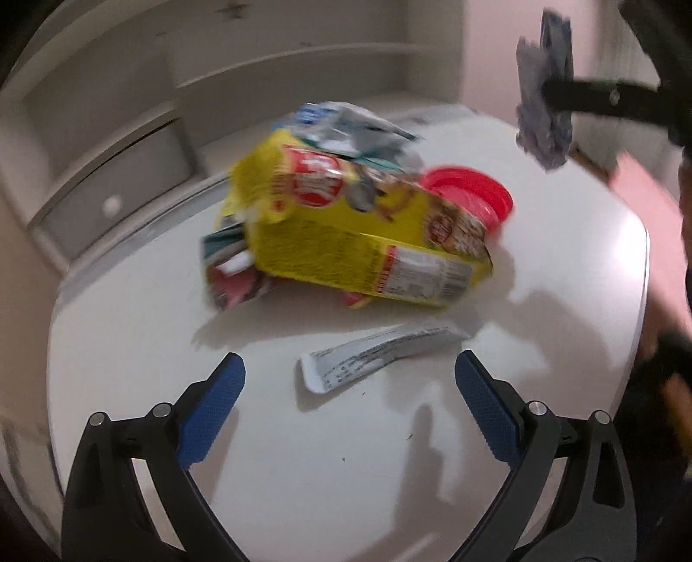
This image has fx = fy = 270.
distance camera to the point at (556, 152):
11.8 centimetres
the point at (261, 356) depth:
14.8 centimetres
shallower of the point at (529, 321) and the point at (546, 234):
the point at (529, 321)
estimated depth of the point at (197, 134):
33.7 centimetres
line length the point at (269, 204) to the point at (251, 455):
13.1 centimetres
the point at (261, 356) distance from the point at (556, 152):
23.1 centimetres
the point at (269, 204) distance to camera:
12.0 centimetres
